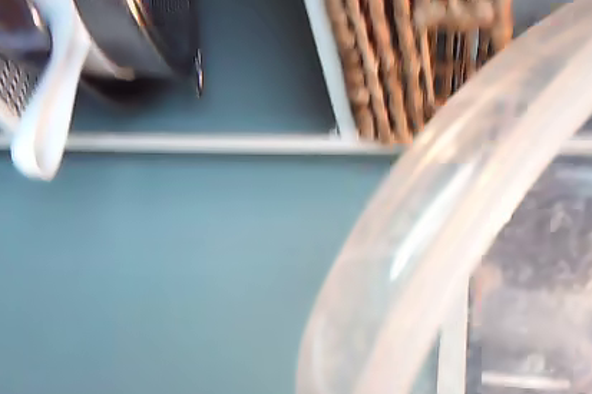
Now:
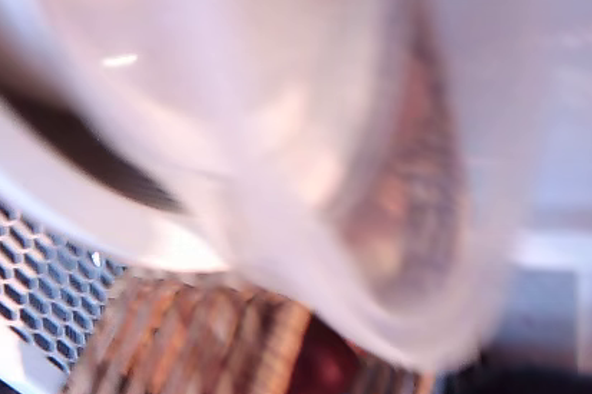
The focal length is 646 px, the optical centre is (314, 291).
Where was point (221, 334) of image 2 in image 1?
out of view
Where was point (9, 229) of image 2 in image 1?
out of view
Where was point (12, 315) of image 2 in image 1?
out of view
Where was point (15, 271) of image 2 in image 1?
out of view
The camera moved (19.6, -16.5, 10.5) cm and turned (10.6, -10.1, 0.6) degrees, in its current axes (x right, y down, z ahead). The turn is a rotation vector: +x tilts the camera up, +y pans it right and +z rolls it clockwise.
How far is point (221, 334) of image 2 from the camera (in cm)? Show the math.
In image 1: out of view, so can't triangulate
Depth by eye ≈ 25.6 cm
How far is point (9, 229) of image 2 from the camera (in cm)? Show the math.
In image 1: out of view, so can't triangulate
Depth by eye ≈ 28.6 cm
